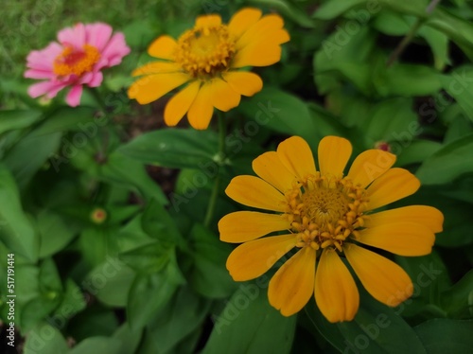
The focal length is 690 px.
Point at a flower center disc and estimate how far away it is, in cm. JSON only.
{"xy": [325, 211], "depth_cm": 20.3}
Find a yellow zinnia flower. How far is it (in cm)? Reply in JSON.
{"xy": [326, 225], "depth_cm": 20.0}
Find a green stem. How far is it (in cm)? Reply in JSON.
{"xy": [218, 162], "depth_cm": 25.4}
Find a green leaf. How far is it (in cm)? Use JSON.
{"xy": [173, 148], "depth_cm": 26.0}
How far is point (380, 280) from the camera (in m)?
0.19
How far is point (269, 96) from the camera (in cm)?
27.3
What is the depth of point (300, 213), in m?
0.20
